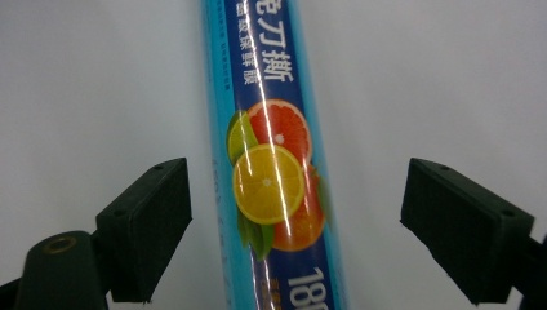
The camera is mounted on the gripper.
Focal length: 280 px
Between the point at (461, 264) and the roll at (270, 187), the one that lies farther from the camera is the roll at (270, 187).
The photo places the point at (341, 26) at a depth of 201 millimetres.
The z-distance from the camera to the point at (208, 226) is 167 millimetres.
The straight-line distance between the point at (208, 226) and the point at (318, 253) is 77 millimetres.
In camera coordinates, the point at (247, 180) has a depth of 120 millimetres.
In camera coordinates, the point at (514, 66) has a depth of 204 millimetres.
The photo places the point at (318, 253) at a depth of 115 millimetres.
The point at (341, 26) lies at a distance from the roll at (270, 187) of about 145 millimetres.
